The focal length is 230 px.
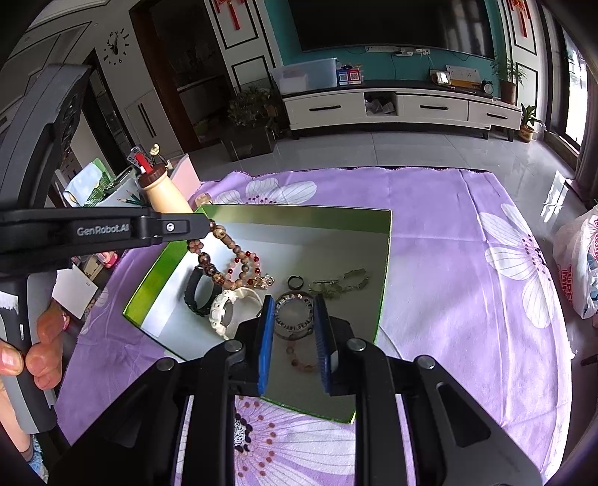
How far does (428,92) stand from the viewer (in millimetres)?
1179

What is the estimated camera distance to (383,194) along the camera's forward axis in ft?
1.204

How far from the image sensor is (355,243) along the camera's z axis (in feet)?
0.929

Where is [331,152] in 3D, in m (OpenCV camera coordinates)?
(0.247, -0.629, 1.489)

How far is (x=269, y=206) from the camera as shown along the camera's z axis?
0.941ft

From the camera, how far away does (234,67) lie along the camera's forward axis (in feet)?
5.109

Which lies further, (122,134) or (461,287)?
(122,134)

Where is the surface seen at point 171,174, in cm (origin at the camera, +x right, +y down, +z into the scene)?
(-28.6, -16.0, 46.0)

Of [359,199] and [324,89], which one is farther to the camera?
[324,89]

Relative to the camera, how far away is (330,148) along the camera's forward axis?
1536 millimetres

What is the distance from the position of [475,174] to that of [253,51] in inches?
77.85

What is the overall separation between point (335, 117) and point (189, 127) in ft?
5.977

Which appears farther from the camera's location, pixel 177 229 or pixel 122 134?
pixel 122 134

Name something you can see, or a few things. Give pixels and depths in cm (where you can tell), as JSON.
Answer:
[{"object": "small dark ring", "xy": [295, 281]}, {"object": "greenish chain", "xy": [344, 282]}, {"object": "plastic bag", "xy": [579, 262]}, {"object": "green box", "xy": [295, 213], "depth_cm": 28.2}, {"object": "brown wooden bead bracelet", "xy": [221, 258]}, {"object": "dark silver ring bracelet", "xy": [293, 318]}]

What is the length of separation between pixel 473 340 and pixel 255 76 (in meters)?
2.197

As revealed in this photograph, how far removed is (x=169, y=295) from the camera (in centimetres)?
29.0

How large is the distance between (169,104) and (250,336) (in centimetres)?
283.7

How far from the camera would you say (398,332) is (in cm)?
21.0
